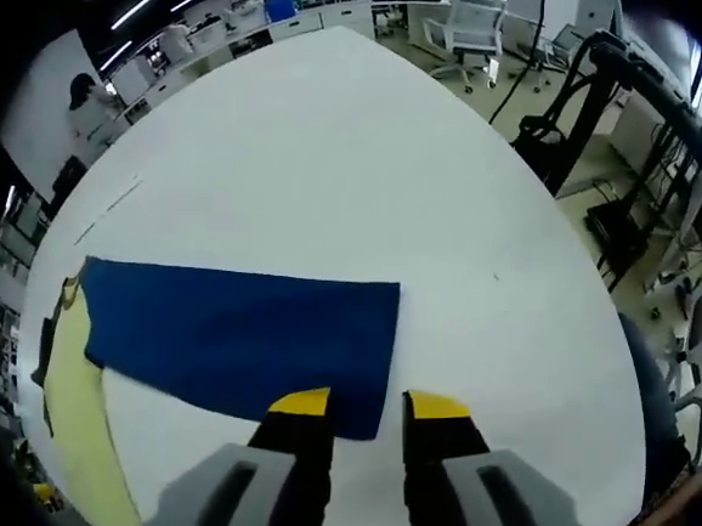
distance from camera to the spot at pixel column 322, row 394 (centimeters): 10
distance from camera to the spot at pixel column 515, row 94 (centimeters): 166
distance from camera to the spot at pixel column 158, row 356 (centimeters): 16
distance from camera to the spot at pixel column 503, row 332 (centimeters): 13
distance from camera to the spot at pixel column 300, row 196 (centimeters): 20
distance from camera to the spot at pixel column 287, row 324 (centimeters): 15
